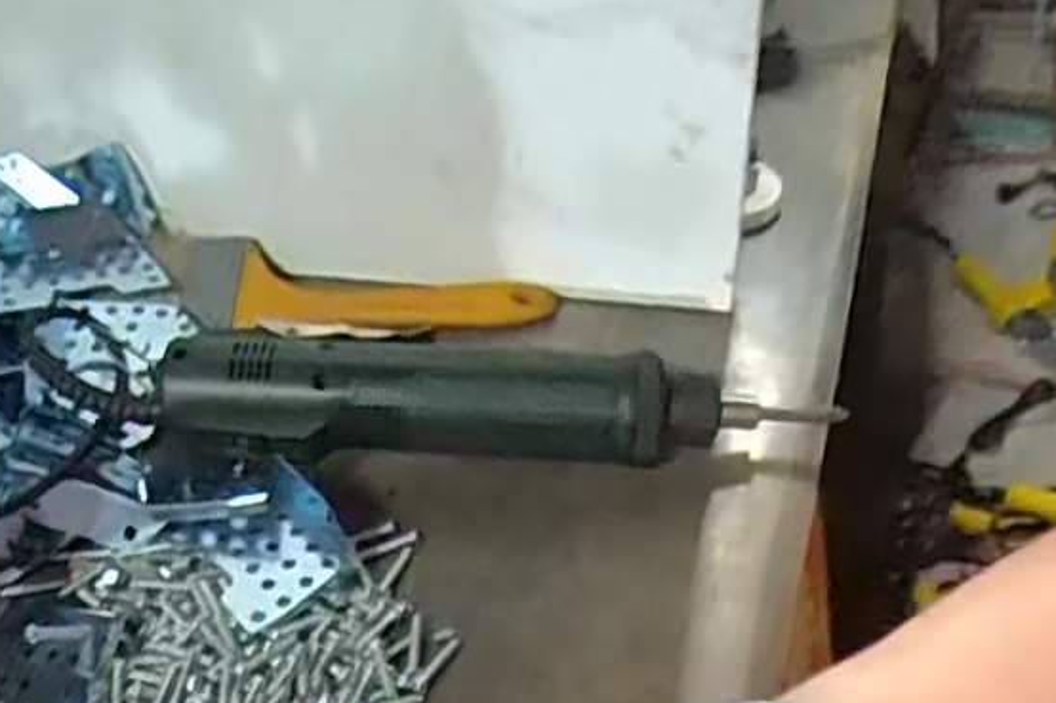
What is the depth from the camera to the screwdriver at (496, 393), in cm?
41.1
